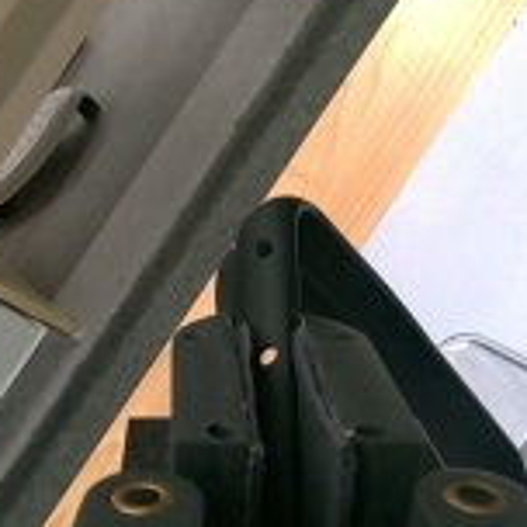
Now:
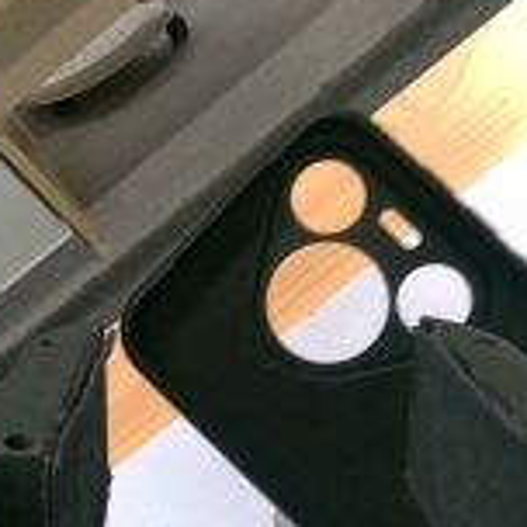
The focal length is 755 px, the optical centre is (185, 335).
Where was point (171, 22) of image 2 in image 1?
[81, 103]
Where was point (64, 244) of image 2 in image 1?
[42, 341]
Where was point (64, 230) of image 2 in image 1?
[37, 328]
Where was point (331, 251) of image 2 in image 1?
hidden
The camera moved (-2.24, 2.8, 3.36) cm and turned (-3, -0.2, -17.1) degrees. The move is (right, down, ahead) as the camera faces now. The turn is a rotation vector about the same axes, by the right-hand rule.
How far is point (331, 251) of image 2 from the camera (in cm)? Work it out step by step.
In image 1: hidden, so can't triangulate
Estimated depth ≈ 32.6 cm
